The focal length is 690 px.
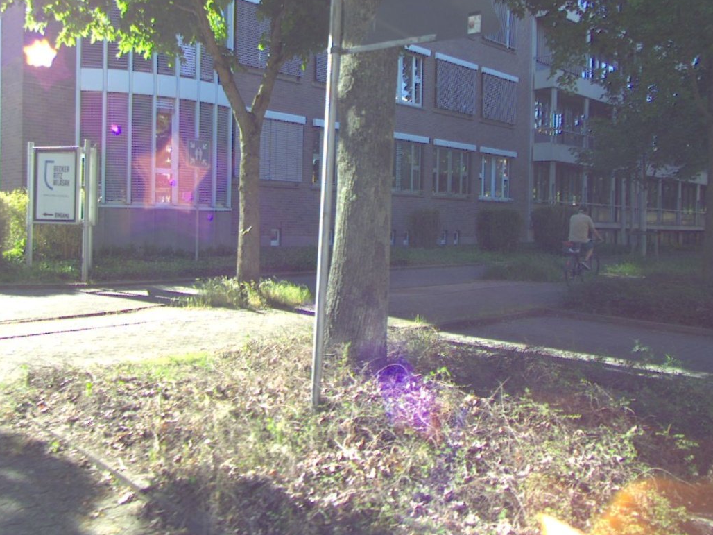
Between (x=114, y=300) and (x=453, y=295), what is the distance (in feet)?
19.5

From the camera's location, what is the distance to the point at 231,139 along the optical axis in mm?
26291

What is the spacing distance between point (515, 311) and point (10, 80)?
44.7ft

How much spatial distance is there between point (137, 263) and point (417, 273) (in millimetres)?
6653

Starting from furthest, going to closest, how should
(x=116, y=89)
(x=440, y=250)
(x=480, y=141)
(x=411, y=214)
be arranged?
1. (x=480, y=141)
2. (x=411, y=214)
3. (x=440, y=250)
4. (x=116, y=89)

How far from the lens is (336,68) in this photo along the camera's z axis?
162 inches

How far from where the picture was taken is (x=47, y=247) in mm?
13251

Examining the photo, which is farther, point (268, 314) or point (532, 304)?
point (532, 304)

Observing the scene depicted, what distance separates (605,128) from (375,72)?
1876cm

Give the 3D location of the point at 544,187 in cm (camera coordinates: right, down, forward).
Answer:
(1036, -438, 4109)

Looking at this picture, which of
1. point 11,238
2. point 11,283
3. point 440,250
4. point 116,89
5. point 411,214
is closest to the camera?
point 11,283

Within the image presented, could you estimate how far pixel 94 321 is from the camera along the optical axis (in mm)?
8134

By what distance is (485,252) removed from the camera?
23620 mm

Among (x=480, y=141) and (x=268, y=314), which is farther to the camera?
(x=480, y=141)

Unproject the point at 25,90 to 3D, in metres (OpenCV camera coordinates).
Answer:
(-8.34, -4.31, 16.17)

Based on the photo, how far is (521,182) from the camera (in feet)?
118

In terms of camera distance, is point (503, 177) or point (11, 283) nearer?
point (11, 283)

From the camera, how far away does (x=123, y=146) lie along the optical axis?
17.9 meters

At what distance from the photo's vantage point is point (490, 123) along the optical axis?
33.4 m

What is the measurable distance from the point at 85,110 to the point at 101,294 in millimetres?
8877

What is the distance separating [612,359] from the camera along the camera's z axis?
27.0ft

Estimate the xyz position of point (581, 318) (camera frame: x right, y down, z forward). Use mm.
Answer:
(3428, 740, 11601)

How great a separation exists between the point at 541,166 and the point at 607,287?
87.5 feet
